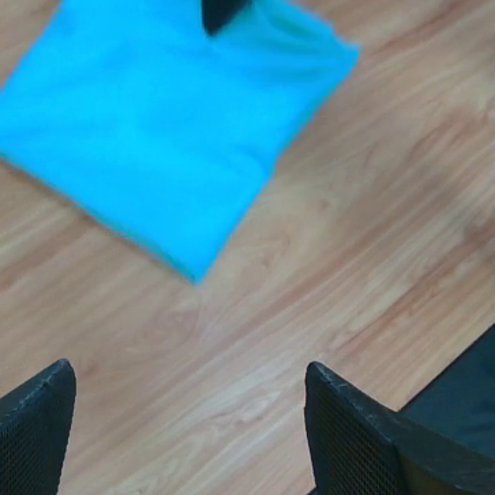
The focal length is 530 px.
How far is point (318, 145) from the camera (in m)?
0.461
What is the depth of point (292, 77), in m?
0.449
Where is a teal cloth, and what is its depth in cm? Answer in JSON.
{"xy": [157, 122], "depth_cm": 42.2}
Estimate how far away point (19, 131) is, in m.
0.403
